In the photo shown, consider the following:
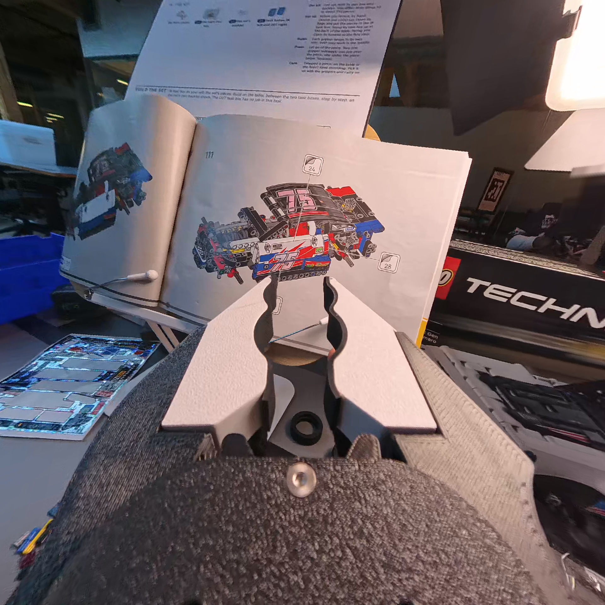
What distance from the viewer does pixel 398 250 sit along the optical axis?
0.703 feet

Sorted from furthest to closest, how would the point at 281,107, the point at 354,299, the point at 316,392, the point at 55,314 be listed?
1. the point at 55,314
2. the point at 316,392
3. the point at 281,107
4. the point at 354,299

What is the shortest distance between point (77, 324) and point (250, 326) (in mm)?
571

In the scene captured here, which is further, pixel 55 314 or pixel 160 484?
pixel 55 314

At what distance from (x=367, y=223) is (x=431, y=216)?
0.172ft

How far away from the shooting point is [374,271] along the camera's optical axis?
0.217 m

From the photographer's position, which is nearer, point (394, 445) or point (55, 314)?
point (394, 445)

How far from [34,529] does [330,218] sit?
1.214 feet

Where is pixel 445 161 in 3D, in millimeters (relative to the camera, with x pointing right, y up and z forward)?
(118, 116, 209)

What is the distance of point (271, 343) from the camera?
23.6 cm

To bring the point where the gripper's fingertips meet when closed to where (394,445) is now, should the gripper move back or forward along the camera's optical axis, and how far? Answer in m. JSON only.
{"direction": "back", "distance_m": 0.091}

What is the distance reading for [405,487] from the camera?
0.049m

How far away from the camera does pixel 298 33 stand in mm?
255

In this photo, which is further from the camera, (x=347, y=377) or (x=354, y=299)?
(x=354, y=299)

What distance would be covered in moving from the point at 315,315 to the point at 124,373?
34.6 centimetres

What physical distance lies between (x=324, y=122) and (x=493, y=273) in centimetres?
19.9

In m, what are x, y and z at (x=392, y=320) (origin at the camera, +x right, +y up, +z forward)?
(0.076, -0.016, 0.215)

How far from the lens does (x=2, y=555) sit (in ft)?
0.679

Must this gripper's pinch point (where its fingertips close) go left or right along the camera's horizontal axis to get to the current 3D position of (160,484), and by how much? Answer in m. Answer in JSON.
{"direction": "left", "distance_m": 0.027}

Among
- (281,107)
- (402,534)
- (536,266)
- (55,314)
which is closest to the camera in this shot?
(402,534)

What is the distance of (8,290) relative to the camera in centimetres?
45.2

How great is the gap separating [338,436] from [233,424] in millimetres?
292

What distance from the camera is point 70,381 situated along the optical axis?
1.204 feet

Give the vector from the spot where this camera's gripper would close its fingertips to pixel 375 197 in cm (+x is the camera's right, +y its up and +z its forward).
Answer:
(6.2, 7.6, 6.5)

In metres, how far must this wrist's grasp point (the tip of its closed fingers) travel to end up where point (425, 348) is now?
0.178

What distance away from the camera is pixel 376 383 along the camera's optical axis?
7.4 cm

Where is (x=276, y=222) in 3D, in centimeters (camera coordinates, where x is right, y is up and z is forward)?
(-2.3, 7.0, 22.3)
